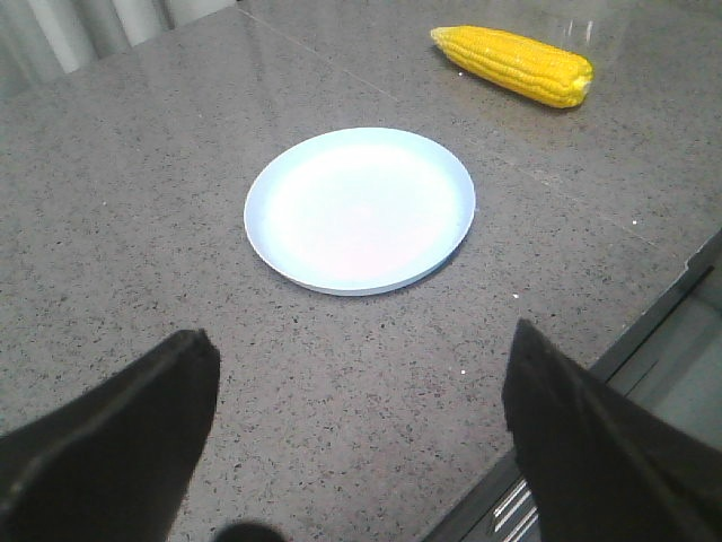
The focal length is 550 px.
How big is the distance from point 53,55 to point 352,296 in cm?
50.8

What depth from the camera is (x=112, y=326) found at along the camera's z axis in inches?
15.67

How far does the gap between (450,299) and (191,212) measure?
0.23 metres

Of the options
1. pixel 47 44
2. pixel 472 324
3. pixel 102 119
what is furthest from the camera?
pixel 47 44

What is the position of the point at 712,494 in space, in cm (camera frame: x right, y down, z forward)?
(4.0, 2.8, 6.3)

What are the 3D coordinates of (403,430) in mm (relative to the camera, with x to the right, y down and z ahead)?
(25, 109, 329)

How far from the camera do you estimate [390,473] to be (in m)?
0.31

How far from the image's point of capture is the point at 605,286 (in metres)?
0.38

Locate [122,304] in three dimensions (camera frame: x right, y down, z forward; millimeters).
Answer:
(-177, 43, 411)

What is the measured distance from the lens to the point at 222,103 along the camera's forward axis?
58.4cm

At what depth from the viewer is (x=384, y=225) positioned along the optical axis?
0.44 meters

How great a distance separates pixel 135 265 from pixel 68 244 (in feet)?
0.23

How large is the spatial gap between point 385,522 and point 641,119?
410mm

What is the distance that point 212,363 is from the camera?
0.360ft

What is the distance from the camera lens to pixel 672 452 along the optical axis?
72mm

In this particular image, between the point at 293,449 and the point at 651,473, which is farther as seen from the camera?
the point at 293,449

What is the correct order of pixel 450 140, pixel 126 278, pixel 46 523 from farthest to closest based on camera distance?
pixel 450 140 > pixel 126 278 > pixel 46 523

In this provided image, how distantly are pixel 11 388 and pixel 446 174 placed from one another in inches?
13.85

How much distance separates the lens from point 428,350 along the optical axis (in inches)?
14.29

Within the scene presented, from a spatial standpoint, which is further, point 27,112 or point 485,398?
point 27,112

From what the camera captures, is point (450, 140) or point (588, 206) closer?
point (588, 206)

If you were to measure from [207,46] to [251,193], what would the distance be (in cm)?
30.8

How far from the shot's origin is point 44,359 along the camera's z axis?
0.38m
